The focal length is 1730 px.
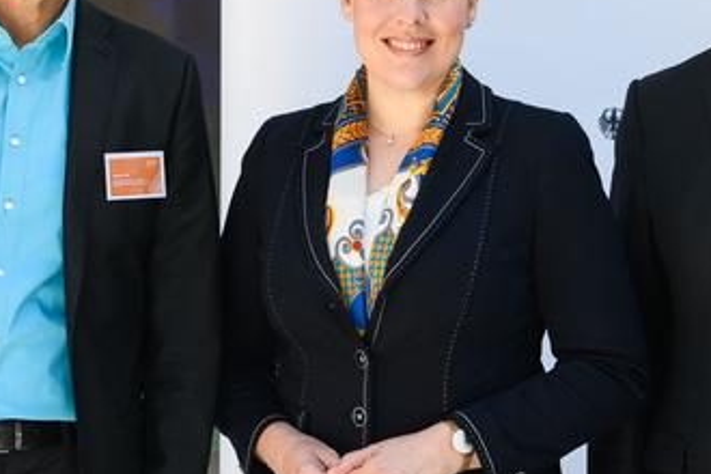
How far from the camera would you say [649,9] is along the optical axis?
13.3 ft

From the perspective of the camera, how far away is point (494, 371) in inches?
91.6

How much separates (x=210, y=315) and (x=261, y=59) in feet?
4.55

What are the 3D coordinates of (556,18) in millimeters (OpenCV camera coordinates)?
(470, -511, 4007)

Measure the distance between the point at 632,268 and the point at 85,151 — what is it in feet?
2.65

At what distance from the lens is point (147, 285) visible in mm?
2572

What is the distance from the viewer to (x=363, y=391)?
231 centimetres

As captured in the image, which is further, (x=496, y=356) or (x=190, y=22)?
(x=190, y=22)

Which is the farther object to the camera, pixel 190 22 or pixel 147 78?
pixel 190 22

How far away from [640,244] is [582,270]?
0.67 ft

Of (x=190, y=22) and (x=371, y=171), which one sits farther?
(x=190, y=22)

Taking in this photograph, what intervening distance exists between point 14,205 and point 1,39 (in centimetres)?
25

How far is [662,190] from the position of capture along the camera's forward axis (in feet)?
8.06

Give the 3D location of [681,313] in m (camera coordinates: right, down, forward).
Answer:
(0.46, 0.11, 2.42)

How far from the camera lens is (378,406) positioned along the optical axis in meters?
2.32

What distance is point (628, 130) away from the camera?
8.38 feet

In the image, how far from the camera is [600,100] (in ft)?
13.3

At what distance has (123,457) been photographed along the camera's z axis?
2.49 metres

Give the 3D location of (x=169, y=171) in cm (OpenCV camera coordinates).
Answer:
(-28, -10, 258)

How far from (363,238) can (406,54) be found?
26 centimetres

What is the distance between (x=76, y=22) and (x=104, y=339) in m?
0.48
